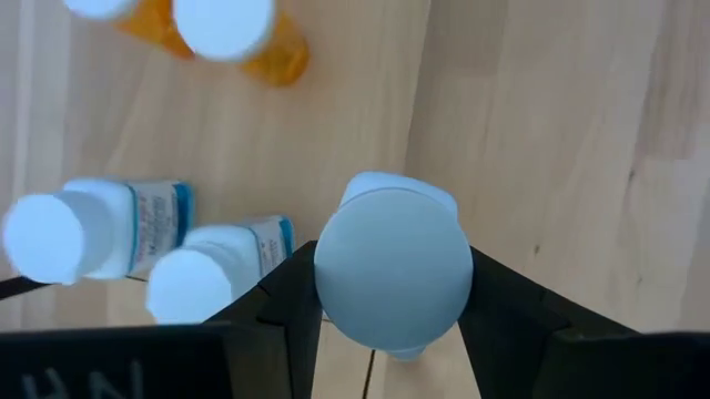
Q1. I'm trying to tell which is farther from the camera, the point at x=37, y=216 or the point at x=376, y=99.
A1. the point at x=376, y=99

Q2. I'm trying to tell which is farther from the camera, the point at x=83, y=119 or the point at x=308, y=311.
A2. the point at x=83, y=119

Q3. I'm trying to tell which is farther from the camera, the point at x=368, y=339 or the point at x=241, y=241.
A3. the point at x=241, y=241

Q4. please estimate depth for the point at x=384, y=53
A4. 20.7 cm

